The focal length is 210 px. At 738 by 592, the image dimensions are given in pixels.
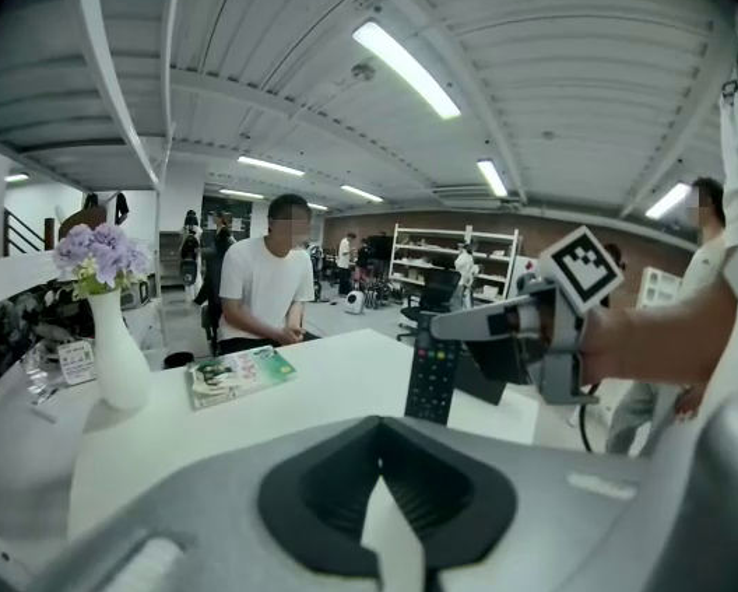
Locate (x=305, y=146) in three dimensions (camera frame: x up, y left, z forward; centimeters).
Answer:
(264.9, 111.5, 324.8)

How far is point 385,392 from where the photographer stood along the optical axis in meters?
0.422

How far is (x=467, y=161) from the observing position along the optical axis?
3.030 meters

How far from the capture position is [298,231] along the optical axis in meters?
1.009

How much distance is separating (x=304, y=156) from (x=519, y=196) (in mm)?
4252

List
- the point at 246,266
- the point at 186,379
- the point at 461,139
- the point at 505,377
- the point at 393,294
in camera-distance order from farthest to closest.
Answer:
1. the point at 393,294
2. the point at 461,139
3. the point at 246,266
4. the point at 186,379
5. the point at 505,377

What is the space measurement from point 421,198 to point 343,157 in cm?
226.0

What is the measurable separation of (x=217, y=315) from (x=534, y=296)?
142.7cm

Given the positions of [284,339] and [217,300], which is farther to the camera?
[217,300]

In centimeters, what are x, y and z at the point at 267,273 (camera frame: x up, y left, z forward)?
(11.9, 51.7, 101.9)

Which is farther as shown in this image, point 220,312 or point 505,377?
point 220,312

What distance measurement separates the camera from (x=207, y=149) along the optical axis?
2.926 meters

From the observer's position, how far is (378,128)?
2.575m

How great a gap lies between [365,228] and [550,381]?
6.382 meters

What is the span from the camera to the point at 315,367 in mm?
485

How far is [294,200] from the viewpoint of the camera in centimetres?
96.3

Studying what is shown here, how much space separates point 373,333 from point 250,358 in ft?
1.421

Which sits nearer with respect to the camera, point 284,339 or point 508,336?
point 508,336

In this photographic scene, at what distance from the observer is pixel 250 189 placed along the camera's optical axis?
4929 millimetres

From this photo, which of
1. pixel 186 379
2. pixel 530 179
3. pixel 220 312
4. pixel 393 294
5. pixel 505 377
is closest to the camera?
pixel 505 377

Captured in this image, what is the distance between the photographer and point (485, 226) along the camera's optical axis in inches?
166.42

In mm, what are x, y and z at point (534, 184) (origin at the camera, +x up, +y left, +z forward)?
(2057, -2934, 2969)

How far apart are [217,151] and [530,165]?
534.4 cm
